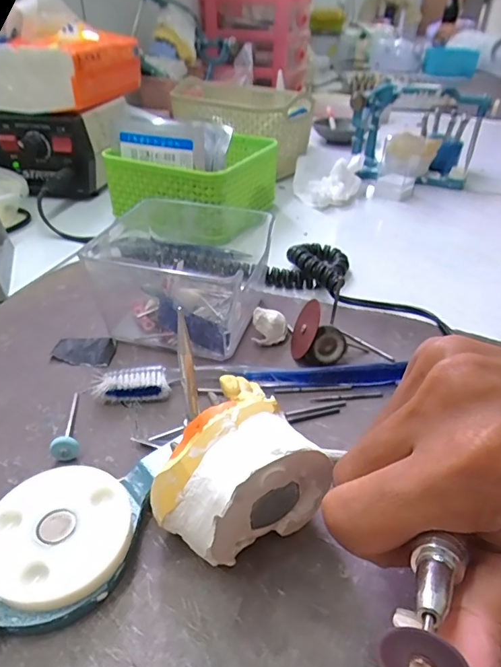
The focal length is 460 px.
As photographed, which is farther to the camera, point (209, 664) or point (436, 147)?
point (436, 147)

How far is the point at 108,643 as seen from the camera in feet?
0.510

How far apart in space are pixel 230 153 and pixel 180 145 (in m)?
0.128

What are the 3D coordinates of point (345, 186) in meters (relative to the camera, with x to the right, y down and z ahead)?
(0.101, -0.157, 0.497)

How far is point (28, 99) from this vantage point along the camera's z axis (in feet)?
1.479

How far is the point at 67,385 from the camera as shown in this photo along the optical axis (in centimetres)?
26.0

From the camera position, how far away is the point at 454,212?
50.6 centimetres

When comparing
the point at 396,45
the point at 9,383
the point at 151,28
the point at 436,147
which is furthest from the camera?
the point at 396,45

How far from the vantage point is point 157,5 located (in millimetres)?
662

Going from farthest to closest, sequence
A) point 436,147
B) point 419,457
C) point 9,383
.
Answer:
point 436,147
point 9,383
point 419,457

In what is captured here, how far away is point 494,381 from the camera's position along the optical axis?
13.0cm

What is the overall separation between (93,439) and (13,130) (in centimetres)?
38.4

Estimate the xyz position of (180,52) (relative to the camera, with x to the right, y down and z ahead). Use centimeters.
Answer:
(-10.4, -41.4, 68.6)

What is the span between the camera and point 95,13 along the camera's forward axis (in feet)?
2.007

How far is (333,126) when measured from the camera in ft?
2.433

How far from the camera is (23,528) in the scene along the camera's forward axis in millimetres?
173

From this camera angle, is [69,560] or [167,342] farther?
[167,342]

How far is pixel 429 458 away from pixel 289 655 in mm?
89

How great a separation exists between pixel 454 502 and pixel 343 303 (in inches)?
8.60

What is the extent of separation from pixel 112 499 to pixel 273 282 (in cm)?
21.4

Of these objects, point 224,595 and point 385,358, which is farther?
point 385,358

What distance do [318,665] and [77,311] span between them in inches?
10.05

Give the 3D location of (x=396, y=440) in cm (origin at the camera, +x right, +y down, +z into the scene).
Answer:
(4.5, 3.3, 14.2)
